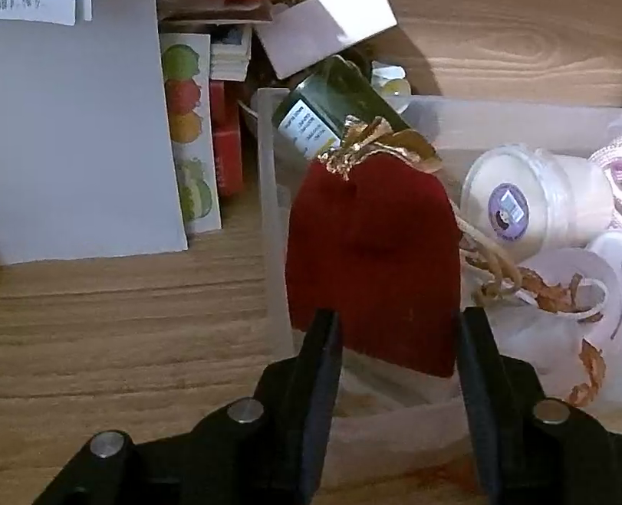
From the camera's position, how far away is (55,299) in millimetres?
222

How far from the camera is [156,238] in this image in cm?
24.0

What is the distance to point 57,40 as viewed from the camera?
6.12 inches

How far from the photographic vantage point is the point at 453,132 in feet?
0.78

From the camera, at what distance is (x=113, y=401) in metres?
0.19

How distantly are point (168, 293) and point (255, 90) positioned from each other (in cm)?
11.8

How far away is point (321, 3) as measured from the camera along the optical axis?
221 mm

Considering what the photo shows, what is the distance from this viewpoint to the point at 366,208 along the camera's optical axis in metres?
0.13

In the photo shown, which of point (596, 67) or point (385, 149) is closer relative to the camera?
point (385, 149)

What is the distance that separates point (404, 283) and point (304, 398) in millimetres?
56

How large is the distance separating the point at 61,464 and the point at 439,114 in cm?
24.4

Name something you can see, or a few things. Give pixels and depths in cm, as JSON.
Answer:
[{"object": "red velvet pouch", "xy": [370, 260], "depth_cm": 13.8}, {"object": "white folded paper", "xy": [42, 107], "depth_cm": 17.6}]

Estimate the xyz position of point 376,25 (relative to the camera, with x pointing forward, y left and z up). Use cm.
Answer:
(23.0, -3.2, 12.1)

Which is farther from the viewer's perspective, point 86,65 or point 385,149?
point 86,65

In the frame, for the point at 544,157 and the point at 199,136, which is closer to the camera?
the point at 544,157

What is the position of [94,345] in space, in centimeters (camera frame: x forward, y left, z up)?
(20.6, 10.4, -4.5)

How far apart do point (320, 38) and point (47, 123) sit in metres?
0.14

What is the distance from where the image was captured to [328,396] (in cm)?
9.9
